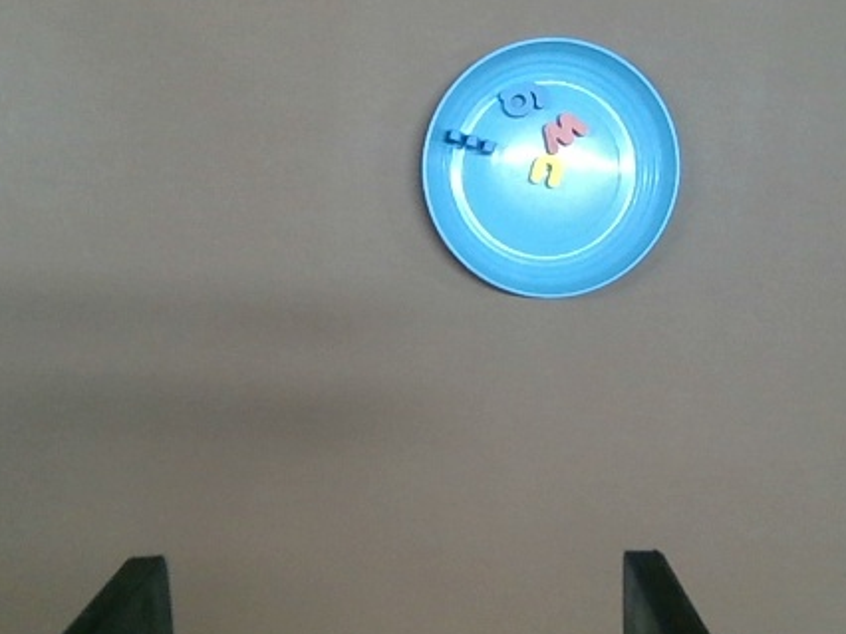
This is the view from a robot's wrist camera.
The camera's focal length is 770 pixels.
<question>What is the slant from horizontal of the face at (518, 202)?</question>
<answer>roughly 1°</answer>
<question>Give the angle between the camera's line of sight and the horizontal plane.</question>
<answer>roughly 82°</answer>
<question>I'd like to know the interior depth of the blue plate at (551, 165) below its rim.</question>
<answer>roughly 2 cm</answer>
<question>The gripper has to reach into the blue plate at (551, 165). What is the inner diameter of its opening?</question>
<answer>roughly 18 cm</answer>
